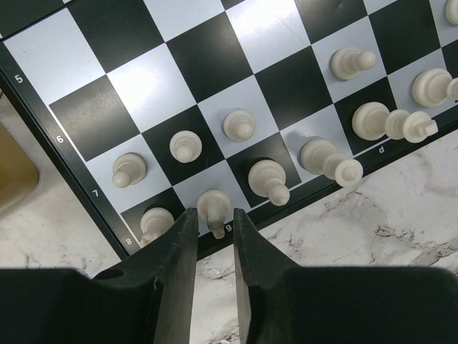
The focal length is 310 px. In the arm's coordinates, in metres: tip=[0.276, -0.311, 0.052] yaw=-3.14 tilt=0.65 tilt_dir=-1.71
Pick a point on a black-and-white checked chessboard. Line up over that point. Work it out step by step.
Black-and-white checked chessboard: pixel (121, 72)
Going straight down, the gripper lands at: (214, 212)
Error right in the picture ≈ -0.043 m
Error up in the picture ≈ 0.067 m
Picture right, in the arm's axes = (cos(yaw), sin(yaw)) = (cos(-3.14), sin(-3.14)) = (-1.000, -0.002)
Picture up, in the arm's axes = (-sin(yaw), cos(yaw)) = (0.002, -1.000)
Move = error right · picture right + error up · picture up = -0.043 · (-1.000, -0.002) + 0.067 · (0.002, -1.000) = (0.043, -0.067) m
Target = tip + move = (0.276, -0.311) + (0.043, -0.067) = (0.319, -0.378) m
Distance to move = √(0.043² + (-0.067)²) = 0.080 m
Lined up before the move (within 0.02 m)? 0.080 ≥ 0.02, so no
